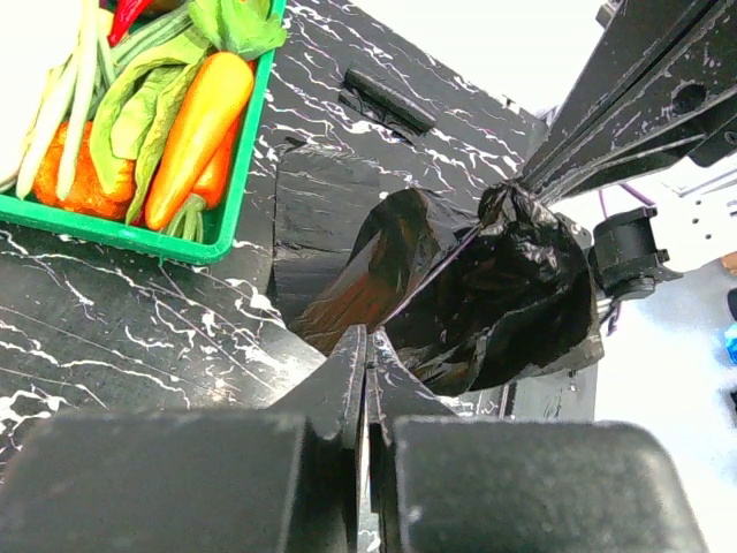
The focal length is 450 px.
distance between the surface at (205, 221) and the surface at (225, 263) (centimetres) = 4.1
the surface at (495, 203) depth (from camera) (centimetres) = 17.4
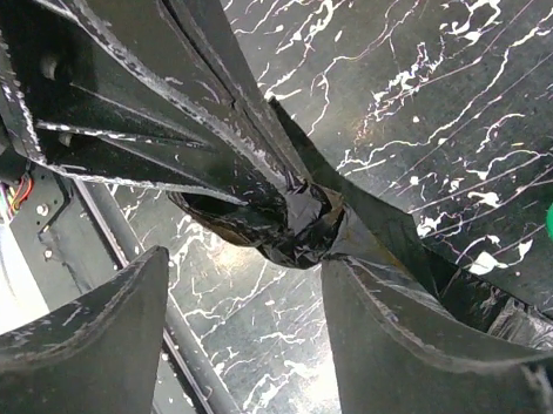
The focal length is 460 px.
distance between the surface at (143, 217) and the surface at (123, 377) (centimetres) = 41.3
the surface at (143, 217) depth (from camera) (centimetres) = 49.0
